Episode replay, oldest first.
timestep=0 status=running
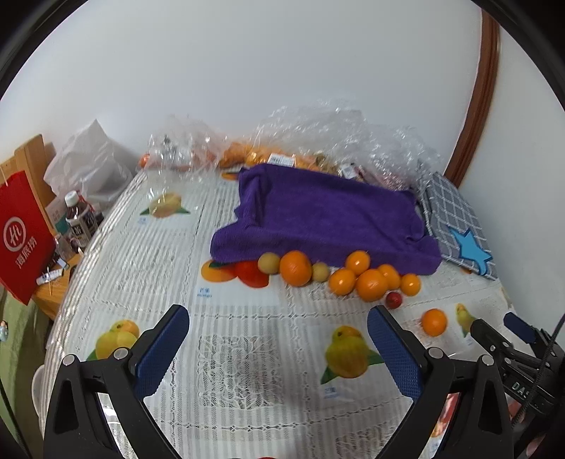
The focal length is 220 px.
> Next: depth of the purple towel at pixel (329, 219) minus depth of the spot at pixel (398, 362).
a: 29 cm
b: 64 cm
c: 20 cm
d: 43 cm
a
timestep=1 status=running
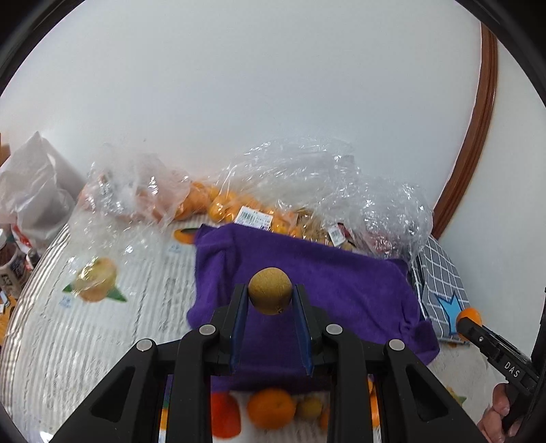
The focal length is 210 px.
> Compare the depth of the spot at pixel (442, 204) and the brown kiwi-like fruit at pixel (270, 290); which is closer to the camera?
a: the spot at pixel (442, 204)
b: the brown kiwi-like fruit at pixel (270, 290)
b
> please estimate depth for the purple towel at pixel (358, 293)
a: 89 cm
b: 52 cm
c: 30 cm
c
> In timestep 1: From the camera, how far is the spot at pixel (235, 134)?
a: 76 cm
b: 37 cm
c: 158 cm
b
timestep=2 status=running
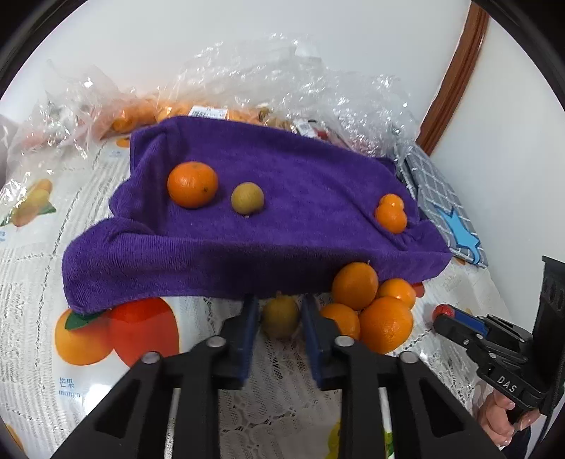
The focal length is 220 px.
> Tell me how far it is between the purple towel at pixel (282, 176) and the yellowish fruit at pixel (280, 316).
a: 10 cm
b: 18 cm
b
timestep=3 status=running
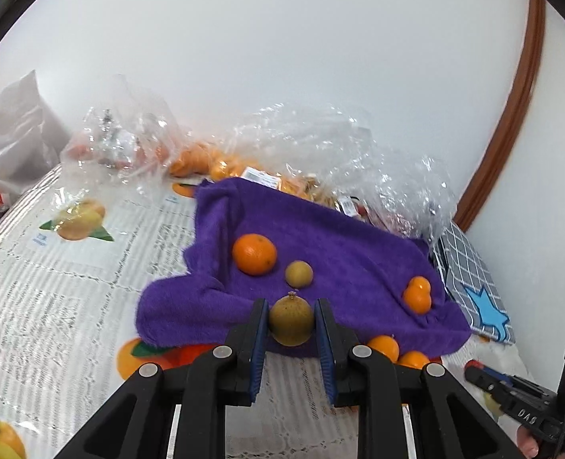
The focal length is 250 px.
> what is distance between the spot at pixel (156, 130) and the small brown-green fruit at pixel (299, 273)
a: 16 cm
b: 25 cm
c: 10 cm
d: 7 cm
b
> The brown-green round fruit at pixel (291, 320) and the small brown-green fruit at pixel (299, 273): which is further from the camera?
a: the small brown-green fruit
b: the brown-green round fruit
a
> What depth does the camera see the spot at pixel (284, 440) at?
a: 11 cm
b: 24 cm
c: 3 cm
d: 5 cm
a
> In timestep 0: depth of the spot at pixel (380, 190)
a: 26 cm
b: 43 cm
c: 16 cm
b
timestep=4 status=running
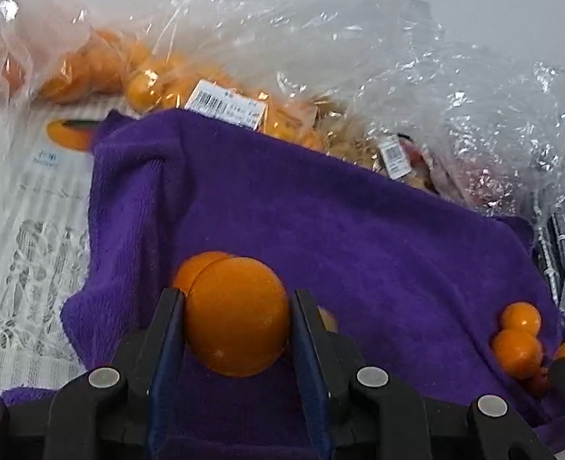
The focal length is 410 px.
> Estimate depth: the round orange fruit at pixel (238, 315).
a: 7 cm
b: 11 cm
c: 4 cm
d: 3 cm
b
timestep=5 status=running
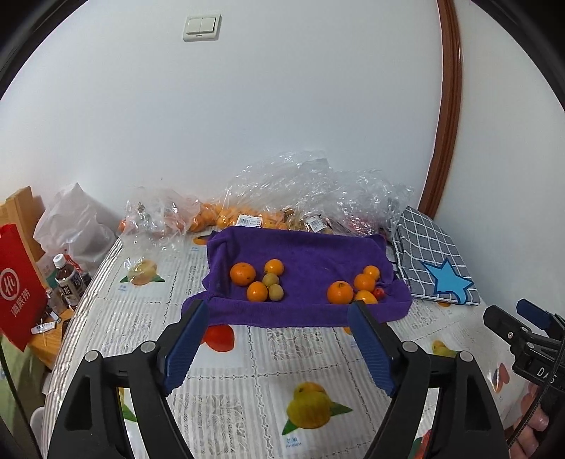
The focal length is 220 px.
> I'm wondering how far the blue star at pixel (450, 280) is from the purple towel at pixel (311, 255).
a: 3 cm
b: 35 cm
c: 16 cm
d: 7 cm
b
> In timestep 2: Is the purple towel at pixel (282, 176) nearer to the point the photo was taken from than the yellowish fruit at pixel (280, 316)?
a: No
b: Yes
a
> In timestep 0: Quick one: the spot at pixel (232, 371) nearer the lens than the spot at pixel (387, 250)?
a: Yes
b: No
a
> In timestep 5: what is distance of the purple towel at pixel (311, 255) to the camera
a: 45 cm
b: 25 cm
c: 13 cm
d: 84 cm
a
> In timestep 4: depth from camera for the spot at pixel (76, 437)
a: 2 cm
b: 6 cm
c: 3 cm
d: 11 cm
b
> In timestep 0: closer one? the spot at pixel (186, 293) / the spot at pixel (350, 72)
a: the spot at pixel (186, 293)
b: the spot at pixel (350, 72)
a
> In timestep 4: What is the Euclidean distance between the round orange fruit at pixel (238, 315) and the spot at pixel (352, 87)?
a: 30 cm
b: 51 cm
a
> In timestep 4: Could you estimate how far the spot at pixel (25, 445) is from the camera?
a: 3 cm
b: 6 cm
b
